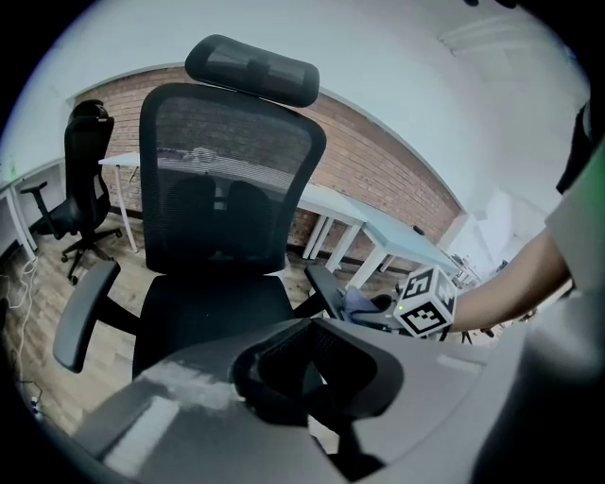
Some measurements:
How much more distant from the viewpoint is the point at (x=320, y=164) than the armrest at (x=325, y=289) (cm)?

The point at (x=320, y=164) is 68.7 centimetres farther back.

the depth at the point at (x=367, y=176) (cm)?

The point at (x=367, y=176) sits about 114.4 centimetres away.

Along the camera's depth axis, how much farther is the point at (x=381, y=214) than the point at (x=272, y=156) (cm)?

Around 84.0 centimetres, I think.

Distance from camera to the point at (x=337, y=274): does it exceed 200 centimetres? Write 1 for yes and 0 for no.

0

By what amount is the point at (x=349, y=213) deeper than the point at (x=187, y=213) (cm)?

Estimated 41.7 centimetres.

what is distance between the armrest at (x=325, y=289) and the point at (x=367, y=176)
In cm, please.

About 120.6 centimetres, straight-line.

